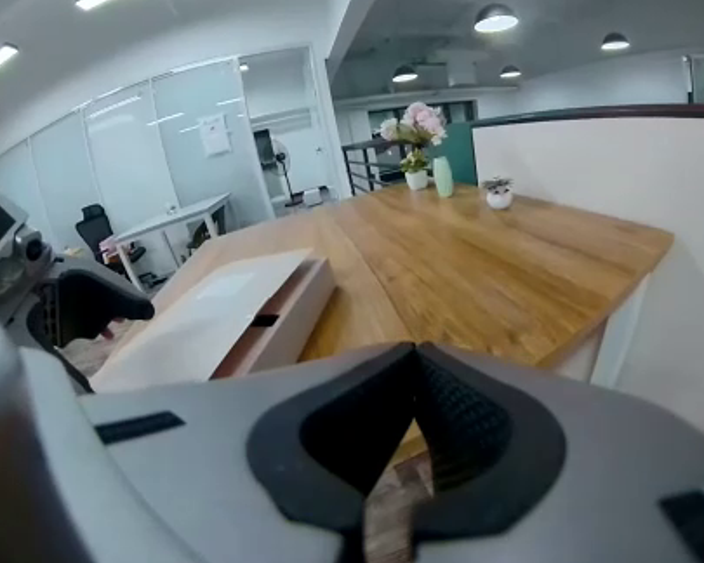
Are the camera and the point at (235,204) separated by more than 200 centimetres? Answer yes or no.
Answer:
yes
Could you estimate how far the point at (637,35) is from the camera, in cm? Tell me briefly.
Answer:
Relative to the camera, the point at (637,35) sits at a depth of 136.3 centimetres.
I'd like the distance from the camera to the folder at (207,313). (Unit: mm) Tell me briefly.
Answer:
The depth of the folder at (207,313) is 340 millimetres.
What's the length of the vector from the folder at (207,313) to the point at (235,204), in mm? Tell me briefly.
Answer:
A string stretched from the folder at (207,313) to the point at (235,204) would measure 3304 millimetres.
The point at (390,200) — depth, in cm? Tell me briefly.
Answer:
In camera coordinates, the point at (390,200) has a depth of 87.5 centimetres.
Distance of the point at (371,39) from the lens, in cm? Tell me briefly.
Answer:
The distance between the lens and the point at (371,39) is 375.7 centimetres.
